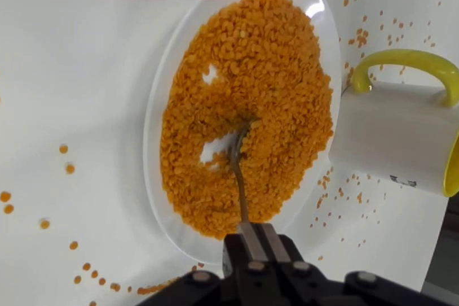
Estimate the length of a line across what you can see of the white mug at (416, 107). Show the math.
True size ≈ 9.7 cm
Opposite edges: (395, 181), (433, 54)
Size in the image = sqrt((433 - 395)^2 + (181 - 54)^2) = 133 px
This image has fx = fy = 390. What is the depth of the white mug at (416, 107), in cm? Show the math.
Depth = focal length * true size / size in the image = 390 * 9.7 / 133 = 28.4 cm
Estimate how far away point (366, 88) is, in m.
0.315
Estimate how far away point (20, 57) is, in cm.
15.7
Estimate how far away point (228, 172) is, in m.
0.255
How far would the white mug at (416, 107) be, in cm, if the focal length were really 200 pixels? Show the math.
Depth = focal length * true size / size in the image = 200 * 9.7 / 133 = 14.6 cm
